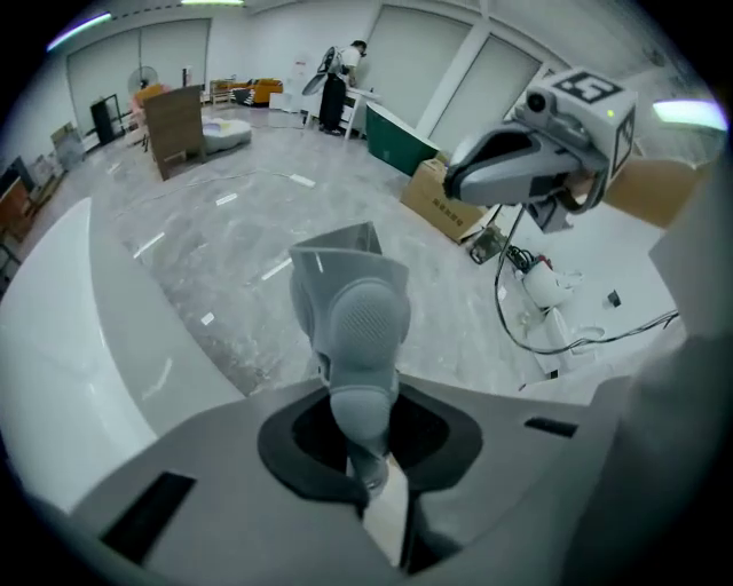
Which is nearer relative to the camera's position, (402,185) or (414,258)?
(414,258)

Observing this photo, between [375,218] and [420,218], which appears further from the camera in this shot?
[420,218]

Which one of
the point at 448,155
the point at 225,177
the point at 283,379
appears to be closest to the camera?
the point at 283,379

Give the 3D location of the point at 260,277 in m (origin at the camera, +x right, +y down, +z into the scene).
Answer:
(-0.538, -0.062, 0.817)

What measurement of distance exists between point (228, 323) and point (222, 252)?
428 mm

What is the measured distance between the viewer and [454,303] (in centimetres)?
123.0

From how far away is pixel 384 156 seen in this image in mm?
2169

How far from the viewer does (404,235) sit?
56.21 inches

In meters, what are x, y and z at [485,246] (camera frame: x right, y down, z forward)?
(1.312, -0.466, 1.619)

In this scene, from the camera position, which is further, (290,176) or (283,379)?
(290,176)

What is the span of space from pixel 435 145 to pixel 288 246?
2.579m

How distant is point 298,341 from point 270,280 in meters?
0.349

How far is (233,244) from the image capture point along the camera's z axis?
2.769 ft

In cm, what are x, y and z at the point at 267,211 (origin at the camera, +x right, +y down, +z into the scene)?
(-67.1, -54.6, 104.8)

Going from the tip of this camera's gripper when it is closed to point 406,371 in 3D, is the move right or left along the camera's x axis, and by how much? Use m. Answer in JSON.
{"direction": "right", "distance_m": 0.215}

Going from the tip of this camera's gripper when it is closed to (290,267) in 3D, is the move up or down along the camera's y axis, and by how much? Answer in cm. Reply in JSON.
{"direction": "up", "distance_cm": 17.8}

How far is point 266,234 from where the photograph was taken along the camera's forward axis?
0.957 m

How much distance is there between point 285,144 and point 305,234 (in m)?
1.660

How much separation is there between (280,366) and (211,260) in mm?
687

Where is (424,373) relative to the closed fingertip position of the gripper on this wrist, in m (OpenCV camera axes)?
(0.328, 0.418, 0.768)

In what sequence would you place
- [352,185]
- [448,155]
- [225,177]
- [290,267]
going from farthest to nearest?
[448,155] → [352,185] → [225,177] → [290,267]

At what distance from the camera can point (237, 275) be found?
2.545ft

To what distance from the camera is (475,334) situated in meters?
1.160

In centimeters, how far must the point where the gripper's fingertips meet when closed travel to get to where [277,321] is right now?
76.8

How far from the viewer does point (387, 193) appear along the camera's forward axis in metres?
1.708

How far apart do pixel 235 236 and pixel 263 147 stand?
1.531 m

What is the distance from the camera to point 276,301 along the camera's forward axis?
31.20 inches
